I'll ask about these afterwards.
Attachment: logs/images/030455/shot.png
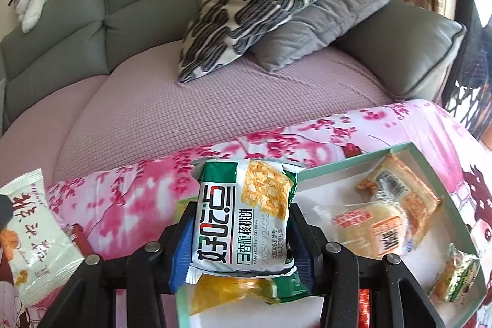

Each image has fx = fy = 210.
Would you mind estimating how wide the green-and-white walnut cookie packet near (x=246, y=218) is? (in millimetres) 46
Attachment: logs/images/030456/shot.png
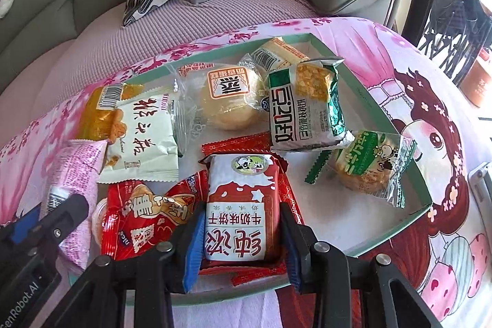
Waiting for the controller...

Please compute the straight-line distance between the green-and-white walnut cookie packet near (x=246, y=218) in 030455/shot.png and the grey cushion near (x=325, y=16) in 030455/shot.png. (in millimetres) 404
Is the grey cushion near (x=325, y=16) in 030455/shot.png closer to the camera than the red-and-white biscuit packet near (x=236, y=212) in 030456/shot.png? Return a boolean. false
